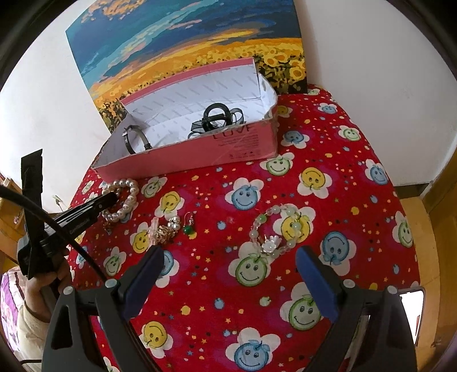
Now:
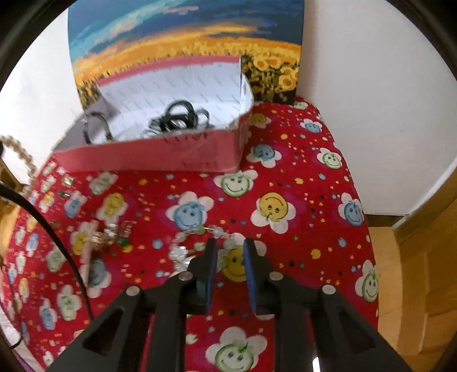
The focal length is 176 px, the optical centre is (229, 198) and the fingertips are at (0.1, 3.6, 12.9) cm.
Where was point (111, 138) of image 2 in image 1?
[150, 147]
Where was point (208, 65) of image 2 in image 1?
[226, 70]
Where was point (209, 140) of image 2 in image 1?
[251, 131]
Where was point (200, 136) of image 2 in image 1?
[243, 129]
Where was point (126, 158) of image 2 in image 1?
[175, 160]
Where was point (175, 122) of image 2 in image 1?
[213, 122]
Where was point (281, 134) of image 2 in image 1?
[304, 120]
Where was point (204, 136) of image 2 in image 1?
[247, 129]
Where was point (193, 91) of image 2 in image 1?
[216, 96]
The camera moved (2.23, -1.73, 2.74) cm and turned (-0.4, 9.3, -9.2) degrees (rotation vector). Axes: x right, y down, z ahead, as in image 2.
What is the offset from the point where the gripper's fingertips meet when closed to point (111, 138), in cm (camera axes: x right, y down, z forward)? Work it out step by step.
In image 1: (150, 147)
Lens distortion: too large to triangulate
Depth by eye ≈ 21.1 cm
Right of the camera ≈ -17.8 cm
Down from the camera ≈ -9.1 cm
Offset = (right, down, depth) - fingertips = (-17.8, -9.1, 21.1) - (0.1, 3.6, 12.9) = (-17.9, -12.7, 8.2) cm
Would closing now pinch that exact spot? no
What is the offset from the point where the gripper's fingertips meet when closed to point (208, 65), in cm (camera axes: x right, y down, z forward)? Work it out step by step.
In image 1: (226, 70)
Lens distortion: too large to triangulate
Depth by eye ≈ 20.5 cm
Right of the camera ≈ -3.1 cm
Down from the camera ≈ -19.6 cm
Offset = (right, down, depth) - fingertips = (-3.1, -19.6, 20.5) - (0.1, 3.6, 12.9) = (-3.2, -23.2, 7.6) cm
Would closing now pinch that exact spot? no
